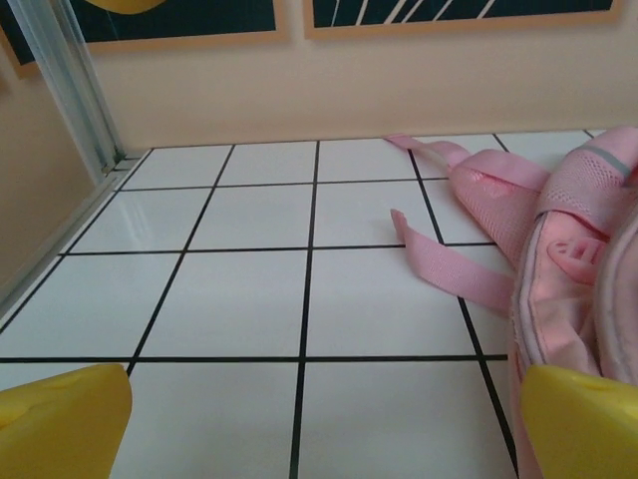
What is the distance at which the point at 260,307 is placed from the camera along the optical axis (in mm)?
256

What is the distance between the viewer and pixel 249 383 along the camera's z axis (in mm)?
213

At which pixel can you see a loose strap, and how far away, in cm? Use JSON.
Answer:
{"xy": [450, 264], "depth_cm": 26.7}

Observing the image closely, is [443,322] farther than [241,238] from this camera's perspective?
No

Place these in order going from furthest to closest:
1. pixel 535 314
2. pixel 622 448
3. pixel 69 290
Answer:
1. pixel 69 290
2. pixel 535 314
3. pixel 622 448

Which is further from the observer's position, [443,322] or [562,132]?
[562,132]

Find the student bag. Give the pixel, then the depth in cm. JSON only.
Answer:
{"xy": [588, 249], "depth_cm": 22.5}

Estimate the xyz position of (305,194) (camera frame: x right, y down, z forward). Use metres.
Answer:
(-0.011, -0.044, 0.367)

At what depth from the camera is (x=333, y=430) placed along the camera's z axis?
0.624ft

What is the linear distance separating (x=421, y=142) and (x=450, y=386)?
0.30 metres

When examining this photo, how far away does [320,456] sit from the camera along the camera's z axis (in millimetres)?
181

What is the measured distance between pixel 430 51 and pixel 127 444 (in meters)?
0.45

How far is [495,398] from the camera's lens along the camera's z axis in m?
0.20

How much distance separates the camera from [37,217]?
0.38m

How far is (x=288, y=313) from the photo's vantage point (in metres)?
0.25

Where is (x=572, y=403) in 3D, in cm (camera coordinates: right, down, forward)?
(5.0, 3.2, 7.6)

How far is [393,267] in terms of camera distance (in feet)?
0.92

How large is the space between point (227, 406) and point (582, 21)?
498mm

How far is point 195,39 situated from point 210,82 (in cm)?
4.7
